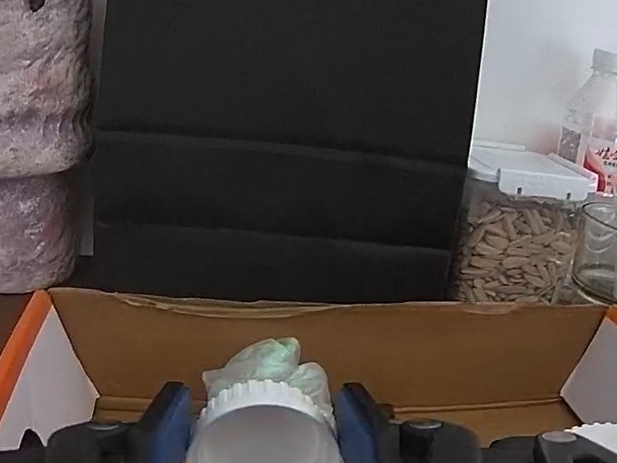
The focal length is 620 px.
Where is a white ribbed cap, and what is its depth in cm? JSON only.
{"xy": [263, 462], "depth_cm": 15.2}
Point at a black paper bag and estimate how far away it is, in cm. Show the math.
Position in the image: (296, 80)
Opposite edges: (100, 68), (477, 96)
Apparent size = sqrt((477 - 100)^2 + (96 - 68)^2) = 378 px
Physical size ≈ 25.4 cm
Depth = focal length * physical size / apparent size = 620 * 25.4 / 378 = 41.7 cm
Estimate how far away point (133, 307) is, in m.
0.306
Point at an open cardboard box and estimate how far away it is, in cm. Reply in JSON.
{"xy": [354, 346], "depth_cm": 32.3}
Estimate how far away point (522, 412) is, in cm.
34.7
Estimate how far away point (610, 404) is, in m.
0.316
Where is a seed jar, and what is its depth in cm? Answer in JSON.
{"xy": [516, 221], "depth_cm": 43.5}
